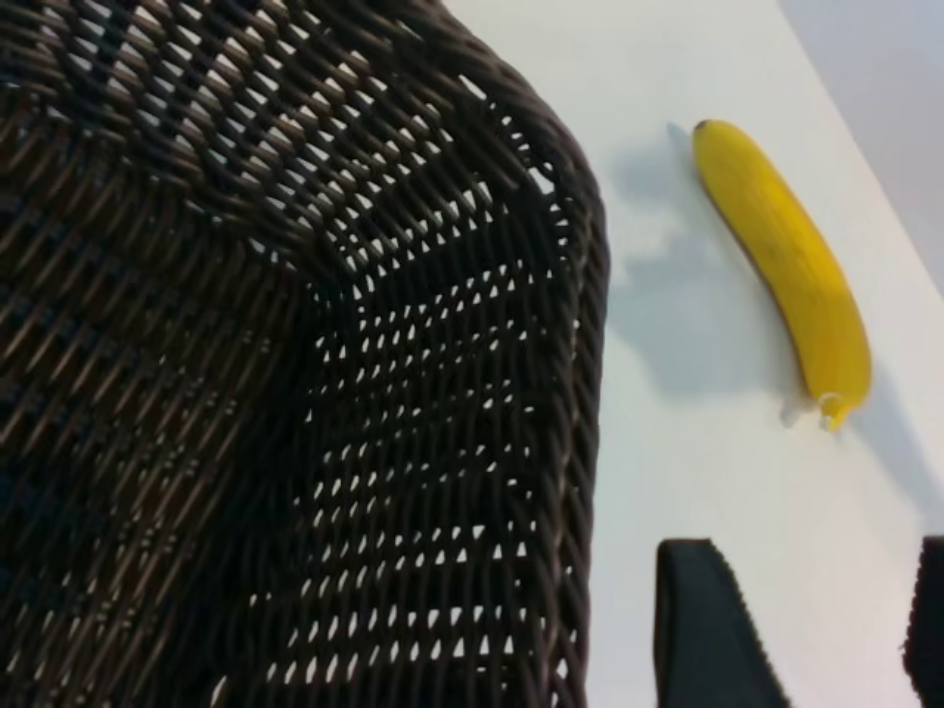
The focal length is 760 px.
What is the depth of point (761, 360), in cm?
43.1
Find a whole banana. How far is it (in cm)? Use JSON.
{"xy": [783, 251], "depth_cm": 43.4}
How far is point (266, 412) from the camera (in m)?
0.242
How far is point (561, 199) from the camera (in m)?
0.206
